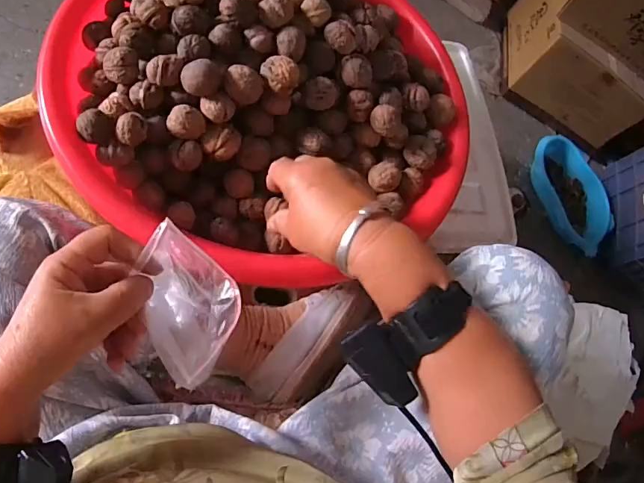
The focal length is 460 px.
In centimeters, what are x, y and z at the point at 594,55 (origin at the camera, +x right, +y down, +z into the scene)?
(73.5, -48.6, 97.0)

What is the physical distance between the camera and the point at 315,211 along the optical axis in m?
0.36

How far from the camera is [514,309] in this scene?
1.220ft

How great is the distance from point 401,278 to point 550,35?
3.457 feet

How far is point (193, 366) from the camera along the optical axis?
0.934ft

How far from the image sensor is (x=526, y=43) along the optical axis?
1157mm

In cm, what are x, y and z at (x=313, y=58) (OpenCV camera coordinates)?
(0.0, -19.0, 45.6)

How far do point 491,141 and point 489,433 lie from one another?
21.64 inches

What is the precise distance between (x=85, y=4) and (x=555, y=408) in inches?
34.19

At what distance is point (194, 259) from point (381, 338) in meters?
0.15

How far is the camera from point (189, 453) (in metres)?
0.32

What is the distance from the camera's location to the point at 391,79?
0.49 meters

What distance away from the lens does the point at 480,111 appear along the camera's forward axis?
0.75 meters

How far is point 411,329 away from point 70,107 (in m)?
0.38

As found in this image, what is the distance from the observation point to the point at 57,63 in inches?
15.76

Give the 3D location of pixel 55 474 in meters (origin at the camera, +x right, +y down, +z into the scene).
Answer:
(-0.162, 0.148, 0.227)

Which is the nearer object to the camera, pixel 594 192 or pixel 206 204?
pixel 206 204

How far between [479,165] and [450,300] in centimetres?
47.4

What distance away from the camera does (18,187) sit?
46.6 centimetres
